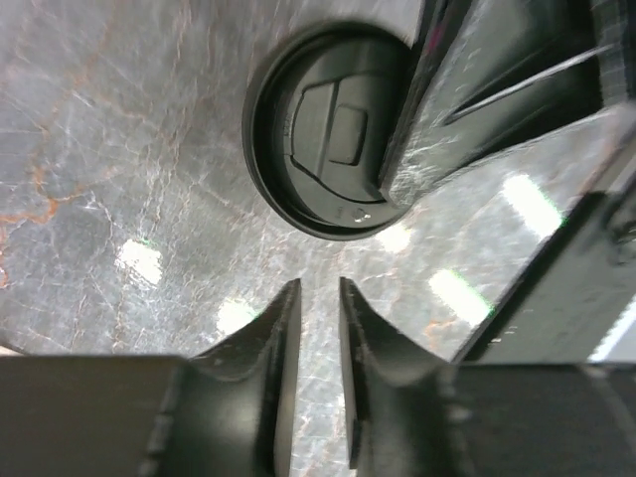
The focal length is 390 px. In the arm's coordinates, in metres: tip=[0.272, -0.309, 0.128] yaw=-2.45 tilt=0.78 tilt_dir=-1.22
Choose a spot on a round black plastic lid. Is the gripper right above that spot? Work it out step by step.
Round black plastic lid: at (318, 139)
Where the gripper would land: (267, 242)
Offset right in the picture ≈ 0.000 m
Offset up in the picture ≈ 0.055 m
Picture right, in the arm's axes = (cos(yaw), sin(yaw)) = (cos(-2.45), sin(-2.45)) = (-0.770, -0.638)
Picture up, in the arm's axes = (-sin(yaw), cos(yaw)) = (0.638, -0.770)
Move = offset right × picture right + offset up × picture up = 0.000 × (-0.770, -0.638) + 0.055 × (0.638, -0.770) = (0.035, -0.042) m
Goal = tip + move = (0.272, -0.309) + (0.035, -0.042) = (0.307, -0.351) m
Distance to move = √(0.035² + (-0.042)²) = 0.055 m
Lined up (within 0.02 m)? 0.055 ≥ 0.02, so no
